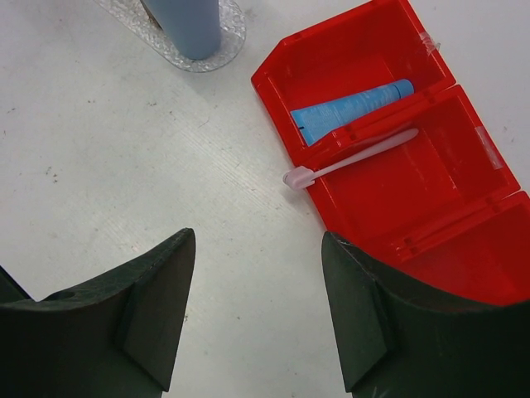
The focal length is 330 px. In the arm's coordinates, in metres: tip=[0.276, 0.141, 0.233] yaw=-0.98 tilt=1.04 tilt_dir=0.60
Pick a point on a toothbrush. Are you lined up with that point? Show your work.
Toothbrush: at (301, 177)
Where the gripper would land if lowered straight down: (263, 248)
Gap right in the picture ≈ 0.039 m
Gap up in the picture ≈ 0.070 m
Picture right, in the arm's axes = (cos(yaw), sin(yaw)) = (cos(-0.98), sin(-0.98)) = (0.557, -0.830)
Picture up, in the arm's axes = (-sin(yaw), cos(yaw)) = (0.830, 0.557)
Move = gap right * picture right + gap up * picture up = 0.039 * (0.557, -0.830) + 0.070 * (0.830, 0.557) = (0.080, 0.007) m
New position = tip + move = (0.276, 0.141) + (0.080, 0.007) = (0.356, 0.148) m
Length of the move = sqrt(0.080^2 + 0.007^2) = 0.080 m
Lined up (within 0.02 m)? 0.080 >= 0.02, so no
